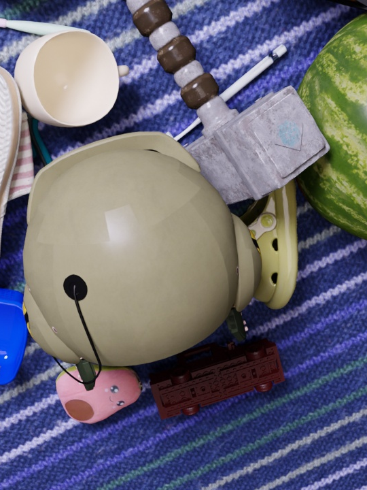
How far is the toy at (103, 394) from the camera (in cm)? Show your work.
Edge pixels: (58, 398), (141, 387)
Physical size ≈ 11.0 cm
Apparent size = √((141 - 58)² + (398 - 387)²) = 84 px
Focal length ≈ 620 px
Distance = focal length × physical size / apparent size = 620 × 11.0 / 84 = 81.2 cm
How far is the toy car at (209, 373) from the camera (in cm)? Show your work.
Edge pixels: (153, 394), (279, 354)
Physical size ≈ 17.6 cm
Apparent size = √((279 - 153)² + (394 - 354)²) = 132 px
Distance = focal length × physical size / apparent size = 620 × 17.6 / 132 = 82.7 cm
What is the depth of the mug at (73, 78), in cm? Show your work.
Edge pixels: (14, 76), (120, 76)
Physical size ≈ 11.4 cm
Apparent size = 120 - 14 = 106 px
Distance = focal length × physical size / apparent size = 620 × 11.4 / 106 = 66.7 cm
